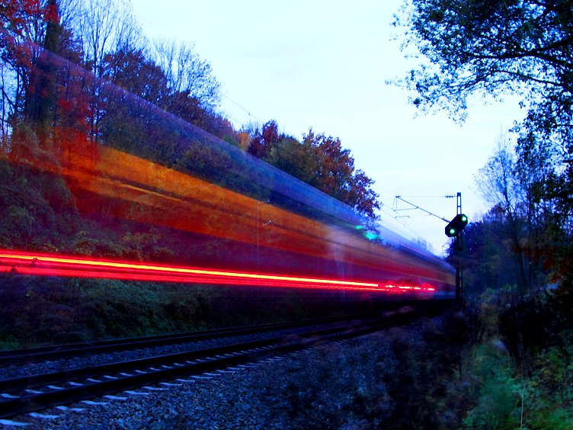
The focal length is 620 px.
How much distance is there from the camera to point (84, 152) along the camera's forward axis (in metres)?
29.7

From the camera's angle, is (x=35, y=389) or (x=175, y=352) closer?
(x=35, y=389)

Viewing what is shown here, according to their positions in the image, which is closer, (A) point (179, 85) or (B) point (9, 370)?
(B) point (9, 370)

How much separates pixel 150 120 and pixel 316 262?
1191 cm

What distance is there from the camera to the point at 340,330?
21.2 meters

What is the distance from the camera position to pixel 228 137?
130 feet

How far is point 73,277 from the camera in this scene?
18.1 metres

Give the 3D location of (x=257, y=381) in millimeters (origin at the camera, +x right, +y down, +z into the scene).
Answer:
(-489, 2770, 10226)

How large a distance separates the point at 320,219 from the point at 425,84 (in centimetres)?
1325

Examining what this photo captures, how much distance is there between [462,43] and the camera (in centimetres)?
1382

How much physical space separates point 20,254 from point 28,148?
396 inches

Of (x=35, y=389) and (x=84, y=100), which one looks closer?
(x=35, y=389)

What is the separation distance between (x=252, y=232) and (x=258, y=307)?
11.1 feet

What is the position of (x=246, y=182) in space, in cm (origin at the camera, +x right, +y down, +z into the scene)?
(-171, -138, 2629)

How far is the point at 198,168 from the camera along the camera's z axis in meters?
25.7

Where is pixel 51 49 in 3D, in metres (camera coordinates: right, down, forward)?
(-11.37, -8.01, 29.71)

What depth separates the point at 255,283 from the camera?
25254 mm

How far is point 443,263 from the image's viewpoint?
144ft

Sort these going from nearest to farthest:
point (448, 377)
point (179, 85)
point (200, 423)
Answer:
point (200, 423), point (448, 377), point (179, 85)

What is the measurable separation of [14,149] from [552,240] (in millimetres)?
21133

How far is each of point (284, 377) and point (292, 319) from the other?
18512 mm

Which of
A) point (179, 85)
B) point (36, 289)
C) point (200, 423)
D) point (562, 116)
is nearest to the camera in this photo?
point (200, 423)

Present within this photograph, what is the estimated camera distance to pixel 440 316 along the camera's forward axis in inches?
1041
